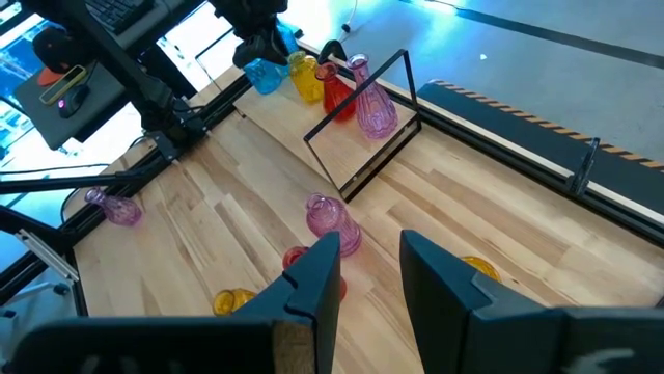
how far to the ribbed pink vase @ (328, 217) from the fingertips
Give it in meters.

0.368

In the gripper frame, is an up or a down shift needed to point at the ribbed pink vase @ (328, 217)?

down

